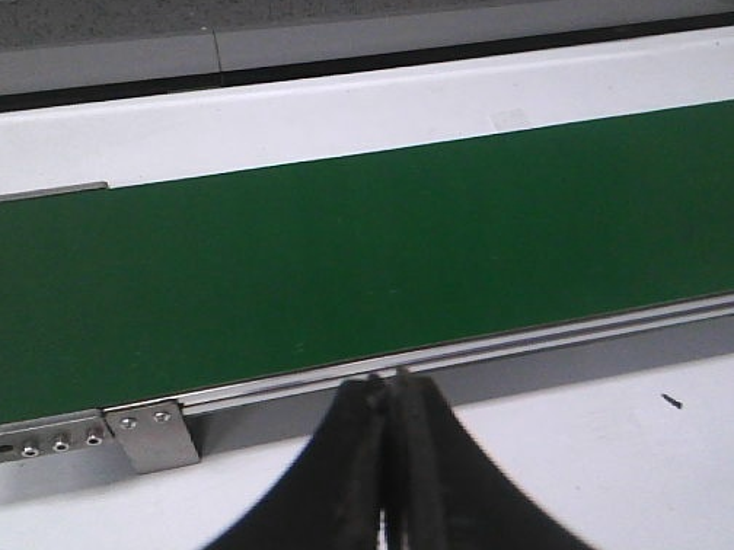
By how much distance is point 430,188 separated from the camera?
43.1 cm

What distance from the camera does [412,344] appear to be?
363mm

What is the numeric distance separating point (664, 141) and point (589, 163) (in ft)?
0.183

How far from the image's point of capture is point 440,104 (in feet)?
1.925

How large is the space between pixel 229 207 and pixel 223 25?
0.665ft

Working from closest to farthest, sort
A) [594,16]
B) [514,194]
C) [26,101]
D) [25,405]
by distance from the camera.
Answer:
[25,405] < [514,194] < [26,101] < [594,16]

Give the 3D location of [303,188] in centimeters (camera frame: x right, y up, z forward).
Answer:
(-3.8, 5.2, 43.2)

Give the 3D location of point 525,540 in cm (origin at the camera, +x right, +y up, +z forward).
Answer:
(1.6, -2.7, 7.2)

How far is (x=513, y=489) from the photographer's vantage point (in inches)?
3.29

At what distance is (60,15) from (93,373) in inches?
11.91

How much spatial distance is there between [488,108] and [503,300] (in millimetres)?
256

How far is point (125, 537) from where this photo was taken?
375 millimetres

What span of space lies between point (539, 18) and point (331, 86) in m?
0.192

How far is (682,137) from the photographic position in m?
0.456

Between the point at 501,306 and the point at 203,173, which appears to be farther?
the point at 203,173

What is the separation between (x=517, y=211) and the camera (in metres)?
0.418

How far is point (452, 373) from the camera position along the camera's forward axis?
0.432 meters

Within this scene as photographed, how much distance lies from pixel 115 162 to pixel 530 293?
335mm

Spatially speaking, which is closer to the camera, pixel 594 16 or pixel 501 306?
pixel 501 306

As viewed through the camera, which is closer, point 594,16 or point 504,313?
point 504,313

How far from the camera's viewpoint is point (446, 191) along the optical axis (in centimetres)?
42.9

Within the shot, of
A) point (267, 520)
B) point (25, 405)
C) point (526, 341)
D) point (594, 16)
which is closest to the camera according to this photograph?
point (267, 520)

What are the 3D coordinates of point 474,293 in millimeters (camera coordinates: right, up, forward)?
(57, -10, 381)
